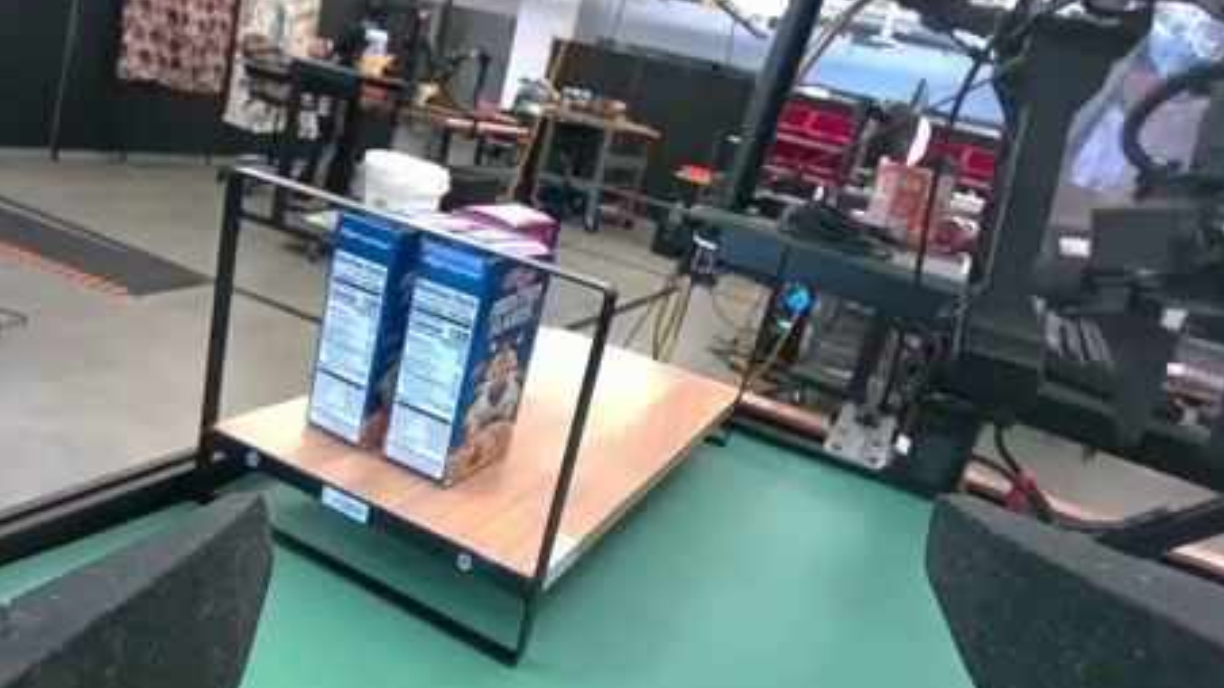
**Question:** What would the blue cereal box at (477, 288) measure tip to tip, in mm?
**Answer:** 117

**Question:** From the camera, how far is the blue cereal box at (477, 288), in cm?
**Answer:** 41.2

